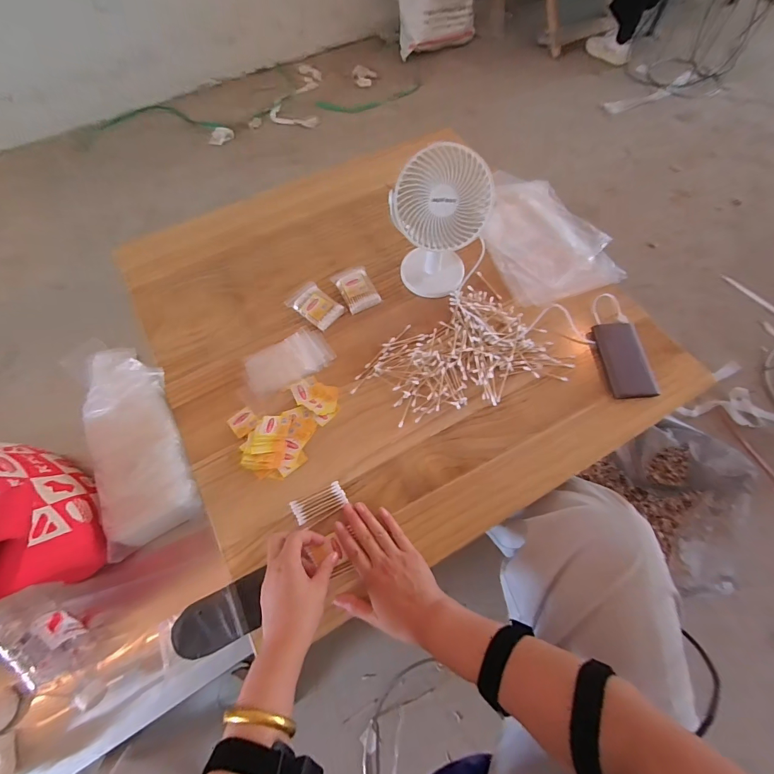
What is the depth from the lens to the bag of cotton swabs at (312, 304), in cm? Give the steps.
Edge pixels: (296, 292), (334, 322)
Physical span across the view ≈ 8.6 cm
Span in the image = √((334 - 296)² + (322 - 292)²) = 48 px
Focal length ≈ 380 px
Depth = focal length · physical span / span in the image = 380 · 8.6 / 48 = 68.1 cm
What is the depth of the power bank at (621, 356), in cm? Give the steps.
Edge pixels: (611, 322), (636, 398)
Physical span across the view ≈ 12.9 cm
Span in the image = √((636 - 611)² + (398 - 322)²) = 80 px
Depth = focal length · physical span / span in the image = 380 · 12.9 / 80 = 61.3 cm
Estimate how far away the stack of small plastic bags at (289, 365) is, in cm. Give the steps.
Edge pixels: (247, 384), (326, 342)
Physical span across the view ≈ 14.6 cm
Span in the image = √((326 - 247)² + (384 - 342)²) = 89 px
Depth = focal length · physical span / span in the image = 380 · 14.6 / 89 = 62.3 cm
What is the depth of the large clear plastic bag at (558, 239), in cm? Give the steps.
Edge pixels: (482, 238), (610, 238)
Physical span across the view ≈ 25.0 cm
Span in the image = 610 - 482 = 128 px
Depth = focal length · physical span / span in the image = 380 · 25.0 / 128 = 74.2 cm
